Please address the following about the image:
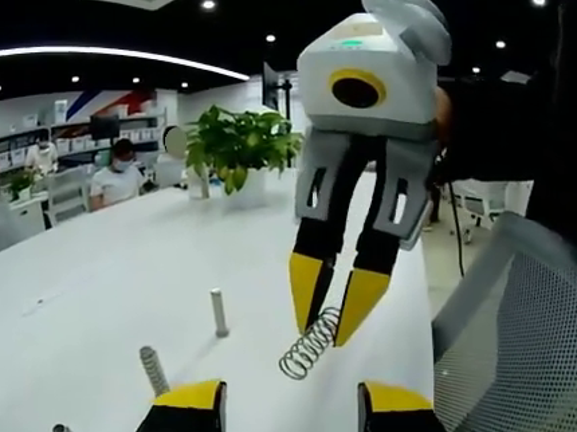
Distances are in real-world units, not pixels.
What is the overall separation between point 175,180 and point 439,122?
1546 mm

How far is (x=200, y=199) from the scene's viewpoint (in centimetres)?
105.7

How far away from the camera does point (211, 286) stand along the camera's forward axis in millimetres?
418

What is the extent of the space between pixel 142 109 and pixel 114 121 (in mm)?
2365

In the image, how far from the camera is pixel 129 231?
0.72 m

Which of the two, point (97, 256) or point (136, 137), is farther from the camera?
point (136, 137)

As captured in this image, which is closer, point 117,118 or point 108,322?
point 108,322

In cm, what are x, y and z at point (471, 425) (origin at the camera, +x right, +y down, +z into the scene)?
(15.6, 17.1, 15.1)

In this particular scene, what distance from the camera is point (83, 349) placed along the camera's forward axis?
0.832 ft

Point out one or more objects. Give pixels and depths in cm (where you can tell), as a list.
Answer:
- spring (307, 346)
- bare pin (219, 311): 29.5 cm

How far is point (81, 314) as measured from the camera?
0.32 m

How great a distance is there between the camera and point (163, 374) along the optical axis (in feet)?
0.67

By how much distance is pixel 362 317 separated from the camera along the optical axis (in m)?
0.14

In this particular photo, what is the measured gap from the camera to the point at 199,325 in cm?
32.1

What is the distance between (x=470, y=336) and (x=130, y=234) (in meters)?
0.78

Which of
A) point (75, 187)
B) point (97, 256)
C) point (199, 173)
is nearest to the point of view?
point (97, 256)

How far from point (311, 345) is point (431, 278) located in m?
2.24

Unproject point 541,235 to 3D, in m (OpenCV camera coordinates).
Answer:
(0.249, 0.009, 0.197)
